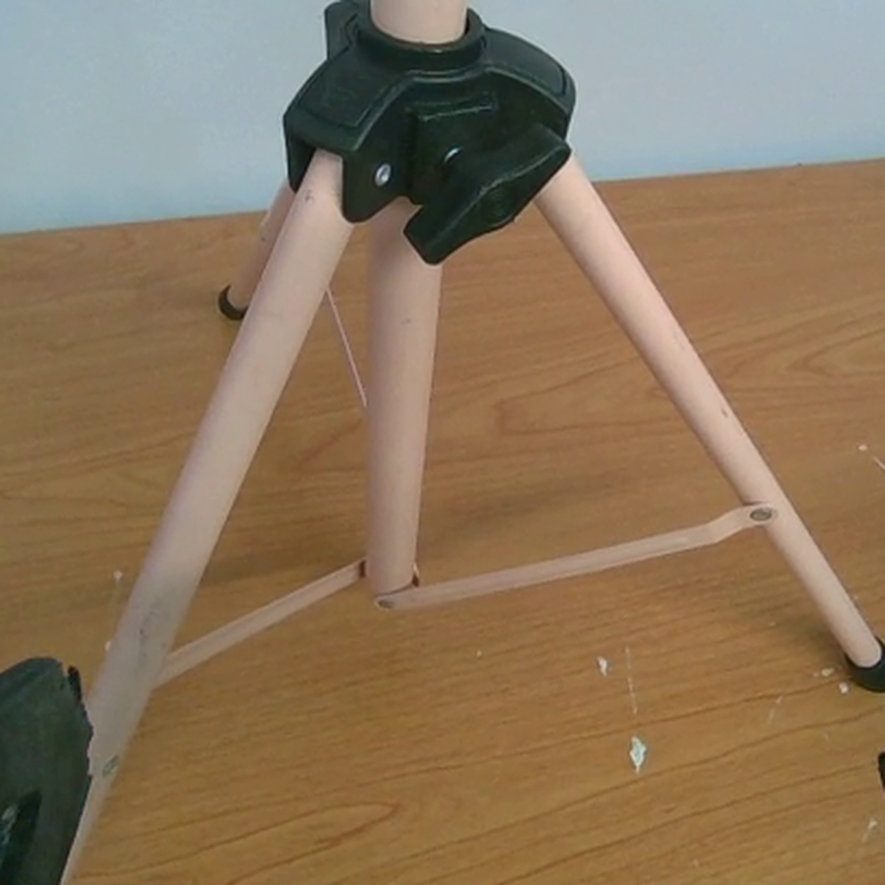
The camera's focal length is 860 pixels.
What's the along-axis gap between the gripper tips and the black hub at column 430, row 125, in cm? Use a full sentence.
Along the tool axis, the black hub at column 430, row 125 sits beyond the tool tip by 9.7 centimeters.
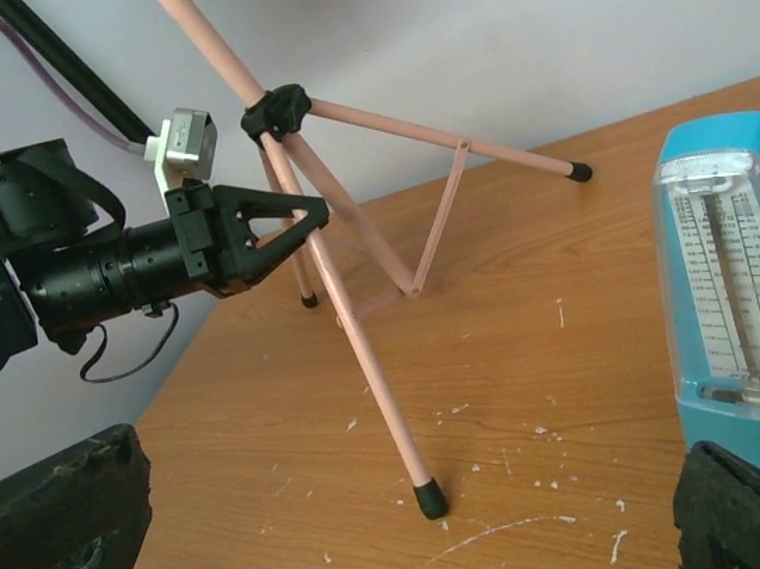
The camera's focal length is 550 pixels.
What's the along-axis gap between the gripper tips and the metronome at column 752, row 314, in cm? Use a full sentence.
Along the tool axis, the metronome at column 752, row 314 sits beyond the tool tip by 12.9 centimeters.
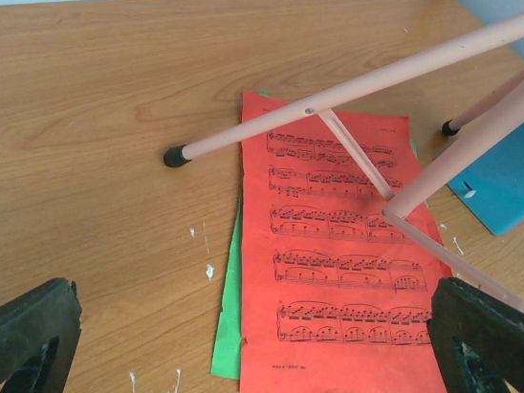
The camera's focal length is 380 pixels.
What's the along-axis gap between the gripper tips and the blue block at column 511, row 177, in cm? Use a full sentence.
Along the tool axis, the blue block at column 511, row 177 sits beyond the tool tip by 27.6 centimeters.
